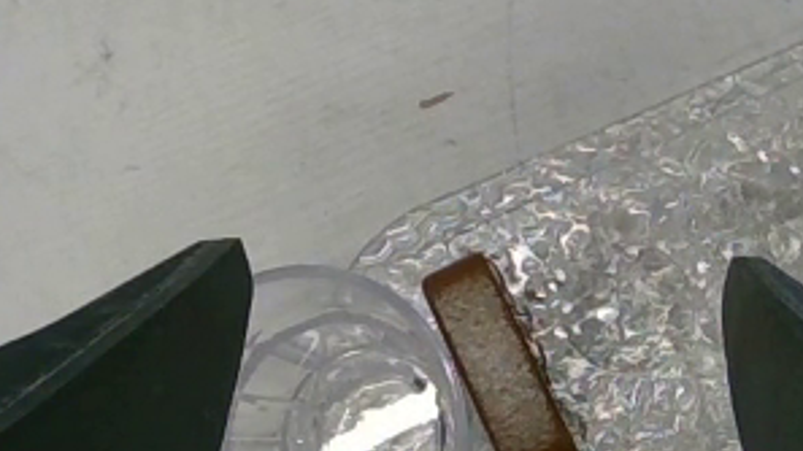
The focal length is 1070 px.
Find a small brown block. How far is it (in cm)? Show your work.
Pixel: (496, 355)
Opposite edges: (467, 384), (536, 353)
Size in pixels = √((536 − 467)² + (384 − 353)²) = 76 px
Actual size ≈ 1.9 cm
Depth = focal length × actual size / size in pixels = 1070 × 1.9 / 76 = 26.8 cm
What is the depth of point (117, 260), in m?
0.37
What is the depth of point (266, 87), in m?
0.38
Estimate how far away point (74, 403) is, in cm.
9.5
